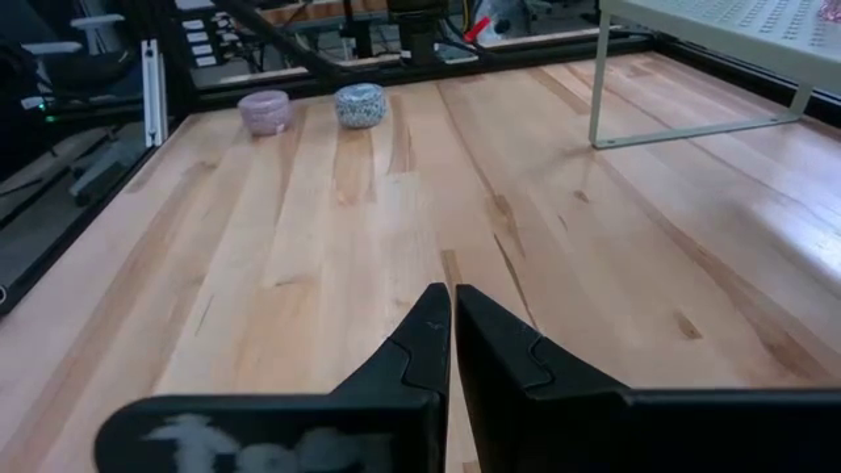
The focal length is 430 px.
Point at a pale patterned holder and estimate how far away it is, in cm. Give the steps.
Pixel: (264, 107)
Endpoints: (243, 120), (290, 105)
Size in the image = √((290 - 243)² + (120 - 105)²) = 49 px
Actual size ≈ 5.9 cm
Distance = focal length × actual size / size in the image = 430 × 5.9 / 49 = 51.8 cm
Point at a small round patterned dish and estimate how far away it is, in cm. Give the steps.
Pixel: (360, 99)
Endpoints: (337, 109), (385, 101)
Size in the image = √((385 - 337)² + (109 - 101)²) = 49 px
Actual size ≈ 5.8 cm
Distance = focal length × actual size / size in the image = 430 × 5.8 / 49 = 50.9 cm
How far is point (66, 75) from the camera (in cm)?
196.5
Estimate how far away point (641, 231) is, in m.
0.312
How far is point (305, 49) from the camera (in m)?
0.621
